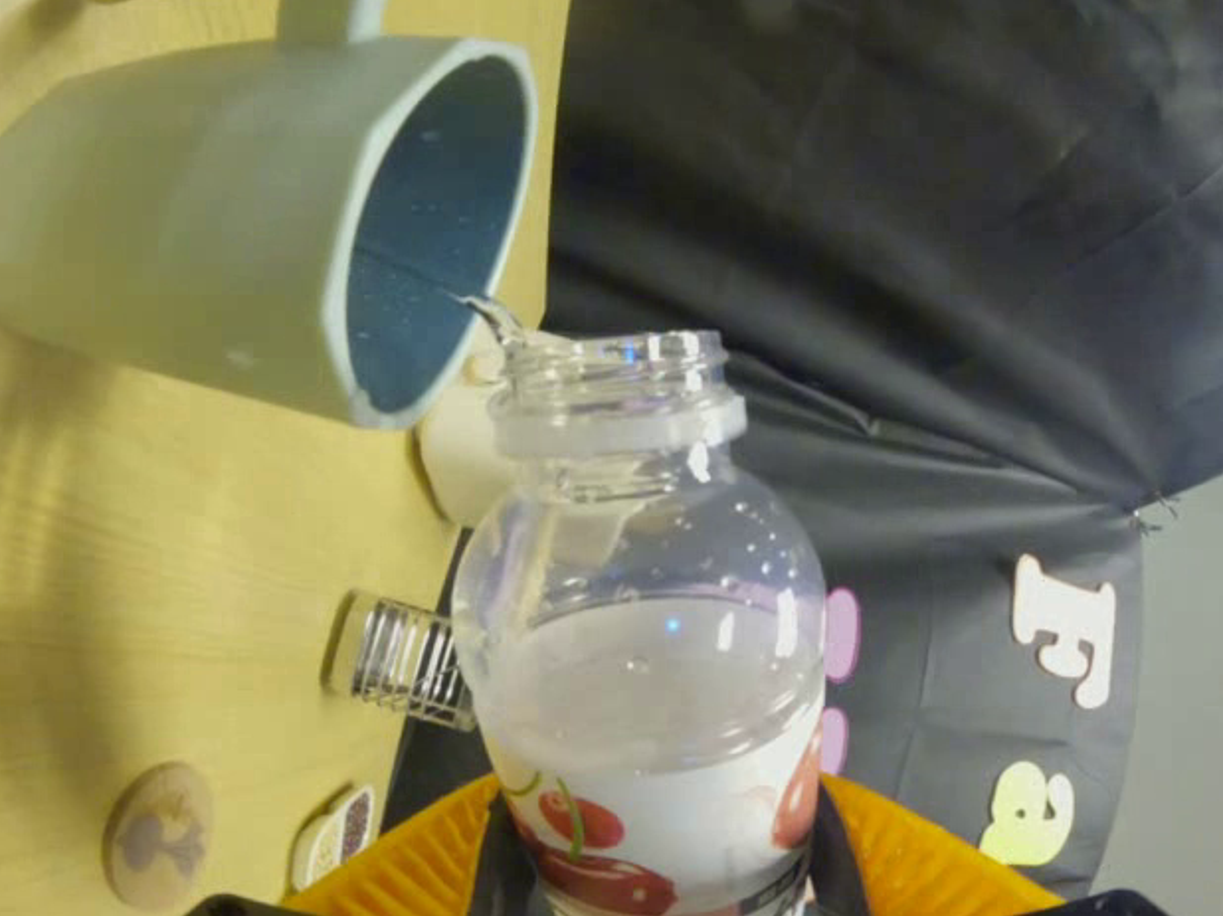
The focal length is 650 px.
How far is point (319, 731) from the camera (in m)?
0.454
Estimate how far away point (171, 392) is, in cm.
20.6
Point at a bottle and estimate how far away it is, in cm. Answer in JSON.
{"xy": [634, 576], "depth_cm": 9.3}
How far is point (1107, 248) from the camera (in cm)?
70.3
